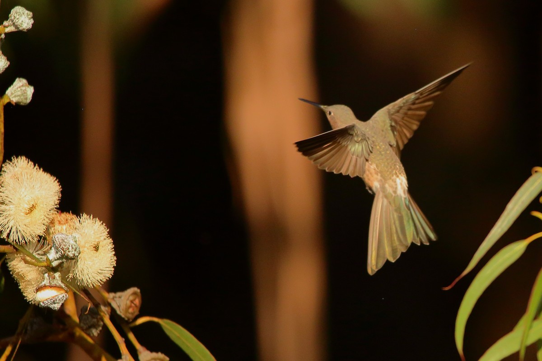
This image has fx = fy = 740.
Q: How long is the fluffy cream flower near column 92, row 254 in reality?
A: 5.3 centimetres
Q: how far between the fluffy cream flower near column 92, row 254 and the hummingbird near column 379, row 165
A: 31.0 centimetres
